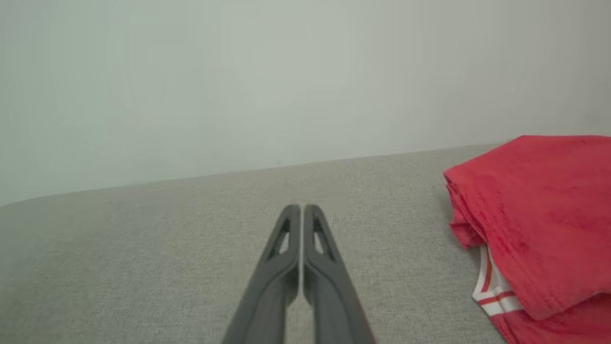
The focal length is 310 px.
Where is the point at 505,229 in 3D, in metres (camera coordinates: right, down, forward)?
(0.132, 0.038, 0.202)

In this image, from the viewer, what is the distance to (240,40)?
57.1cm

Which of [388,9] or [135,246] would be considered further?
[388,9]

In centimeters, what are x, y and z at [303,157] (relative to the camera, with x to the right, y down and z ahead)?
(-0.4, -3.0, 66.3)

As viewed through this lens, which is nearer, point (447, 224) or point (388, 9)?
point (447, 224)

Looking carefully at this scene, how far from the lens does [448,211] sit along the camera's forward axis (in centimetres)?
29.2

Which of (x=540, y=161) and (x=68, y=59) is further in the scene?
(x=68, y=59)

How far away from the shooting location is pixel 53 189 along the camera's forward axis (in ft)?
2.60

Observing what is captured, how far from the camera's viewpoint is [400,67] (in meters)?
0.57

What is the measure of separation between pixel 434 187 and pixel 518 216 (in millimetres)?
127

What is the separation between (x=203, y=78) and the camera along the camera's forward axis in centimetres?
61.4

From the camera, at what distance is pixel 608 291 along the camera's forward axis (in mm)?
158

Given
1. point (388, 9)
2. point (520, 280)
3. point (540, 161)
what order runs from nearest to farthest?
1. point (520, 280)
2. point (540, 161)
3. point (388, 9)

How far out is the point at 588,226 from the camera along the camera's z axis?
7.75 inches

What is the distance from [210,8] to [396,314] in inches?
22.52

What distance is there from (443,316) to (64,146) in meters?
0.88

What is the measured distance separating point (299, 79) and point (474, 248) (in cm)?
44.9

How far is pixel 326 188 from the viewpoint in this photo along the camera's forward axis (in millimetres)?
367

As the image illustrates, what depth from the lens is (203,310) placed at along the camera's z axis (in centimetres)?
23.5

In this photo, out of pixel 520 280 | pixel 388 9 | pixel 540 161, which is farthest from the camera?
pixel 388 9

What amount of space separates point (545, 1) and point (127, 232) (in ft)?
2.34

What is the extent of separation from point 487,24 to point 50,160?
101.3 cm

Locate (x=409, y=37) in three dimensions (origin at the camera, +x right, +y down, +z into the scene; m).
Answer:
(0.185, -0.238, 0.541)
